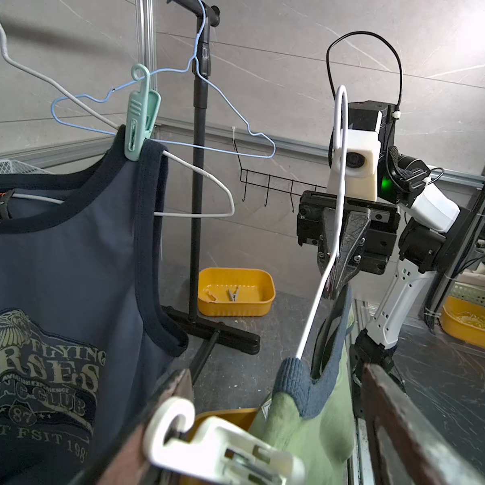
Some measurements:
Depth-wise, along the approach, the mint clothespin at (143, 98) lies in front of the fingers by 7 inches.
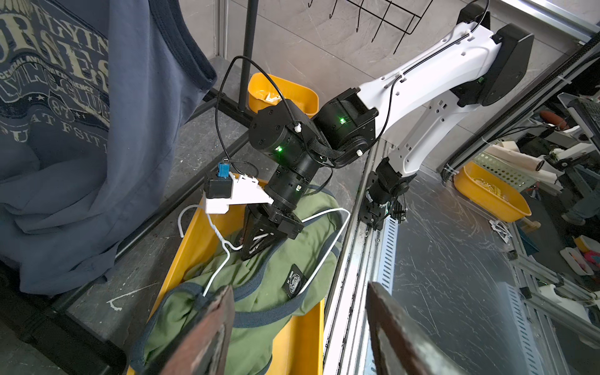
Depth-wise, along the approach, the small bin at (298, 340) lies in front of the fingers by 6 inches.
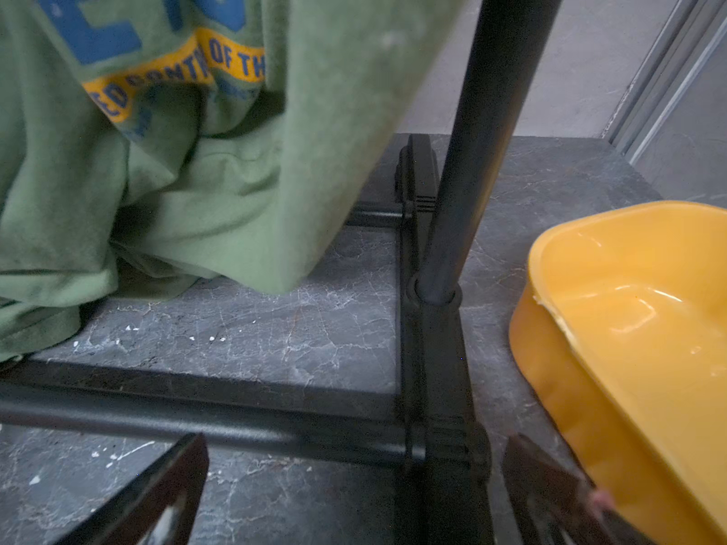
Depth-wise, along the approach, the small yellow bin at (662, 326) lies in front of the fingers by 4 inches.
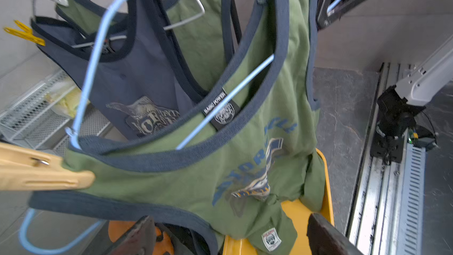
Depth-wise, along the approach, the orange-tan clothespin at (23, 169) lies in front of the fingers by 1 inch.
